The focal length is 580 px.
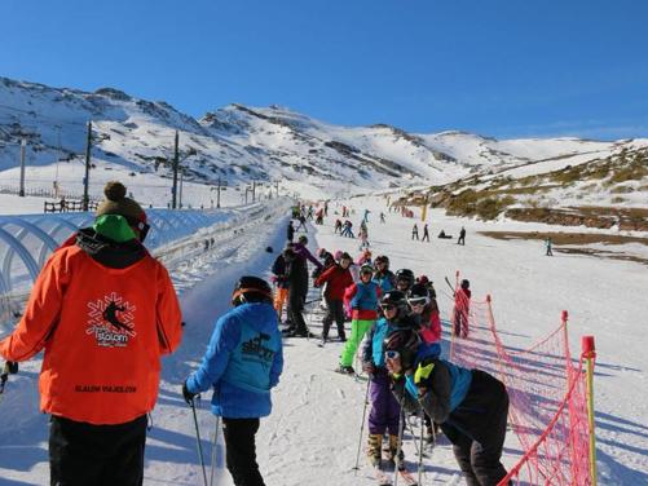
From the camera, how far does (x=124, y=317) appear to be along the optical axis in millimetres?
3057

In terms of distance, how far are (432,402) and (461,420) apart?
40 cm

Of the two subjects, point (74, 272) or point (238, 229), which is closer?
point (74, 272)

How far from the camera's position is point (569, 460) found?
18.9ft

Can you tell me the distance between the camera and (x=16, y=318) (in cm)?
773

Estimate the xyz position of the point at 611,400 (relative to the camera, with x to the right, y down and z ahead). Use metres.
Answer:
(4.30, 2.35, 8.67)

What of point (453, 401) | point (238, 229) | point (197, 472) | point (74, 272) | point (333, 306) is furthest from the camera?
point (238, 229)

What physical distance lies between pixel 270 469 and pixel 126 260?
3.15 m

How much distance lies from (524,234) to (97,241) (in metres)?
54.6

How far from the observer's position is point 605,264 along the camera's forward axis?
1313 inches

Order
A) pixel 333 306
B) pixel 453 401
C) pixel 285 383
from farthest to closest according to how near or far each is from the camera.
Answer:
pixel 333 306, pixel 285 383, pixel 453 401

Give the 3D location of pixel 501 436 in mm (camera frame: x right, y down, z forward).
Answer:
(1206, 1316, 3936)

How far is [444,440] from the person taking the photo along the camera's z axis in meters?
6.17

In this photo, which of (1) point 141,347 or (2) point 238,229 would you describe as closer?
(1) point 141,347

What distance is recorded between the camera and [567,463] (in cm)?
570

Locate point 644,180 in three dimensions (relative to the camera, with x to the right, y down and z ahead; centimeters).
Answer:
(4130, -807, 7460)

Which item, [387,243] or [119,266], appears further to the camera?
[387,243]

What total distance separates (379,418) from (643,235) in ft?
169

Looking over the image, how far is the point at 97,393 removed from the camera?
9.83 ft

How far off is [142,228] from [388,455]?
3430 mm

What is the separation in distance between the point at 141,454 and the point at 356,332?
500 cm

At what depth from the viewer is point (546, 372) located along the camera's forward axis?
10.0 metres

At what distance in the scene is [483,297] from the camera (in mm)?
19052
